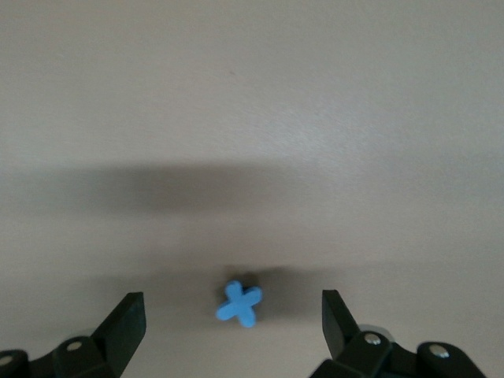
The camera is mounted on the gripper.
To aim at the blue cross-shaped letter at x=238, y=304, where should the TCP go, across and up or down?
Right by 0.2 centimeters, down by 1.2 centimeters.
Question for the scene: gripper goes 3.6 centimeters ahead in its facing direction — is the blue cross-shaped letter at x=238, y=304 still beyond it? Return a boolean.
False
